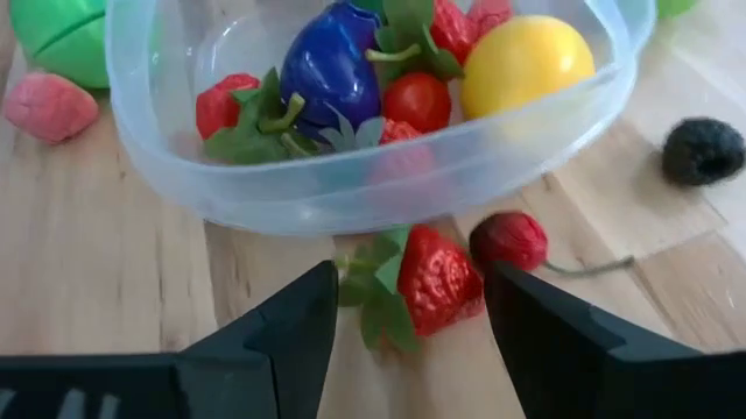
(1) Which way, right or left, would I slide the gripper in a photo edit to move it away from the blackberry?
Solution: Left.
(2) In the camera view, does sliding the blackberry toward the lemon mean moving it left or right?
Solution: Left.
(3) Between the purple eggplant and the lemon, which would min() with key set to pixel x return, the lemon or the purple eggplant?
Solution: The purple eggplant.
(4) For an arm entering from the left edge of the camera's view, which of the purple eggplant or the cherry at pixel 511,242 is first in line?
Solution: The purple eggplant.
